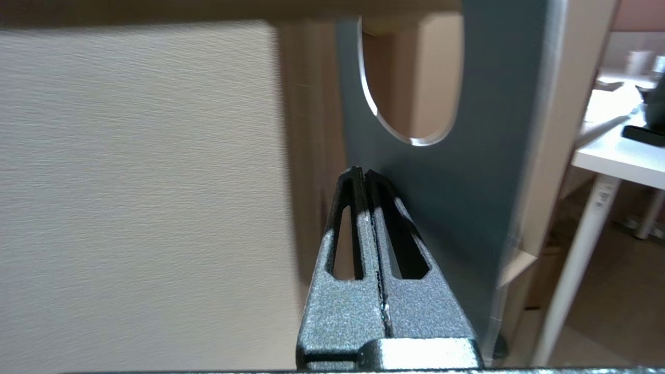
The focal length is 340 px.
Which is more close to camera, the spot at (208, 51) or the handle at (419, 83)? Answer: The spot at (208, 51).
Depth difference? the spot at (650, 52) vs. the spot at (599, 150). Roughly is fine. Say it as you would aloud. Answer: Forty-nine centimetres.
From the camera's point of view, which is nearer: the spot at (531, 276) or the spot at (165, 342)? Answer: The spot at (165, 342).
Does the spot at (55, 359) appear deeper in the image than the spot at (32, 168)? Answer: Yes.
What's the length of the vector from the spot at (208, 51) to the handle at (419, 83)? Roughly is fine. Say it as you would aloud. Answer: Ten centimetres.
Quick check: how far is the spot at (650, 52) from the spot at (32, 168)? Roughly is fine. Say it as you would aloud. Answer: One hundred sixty-seven centimetres.
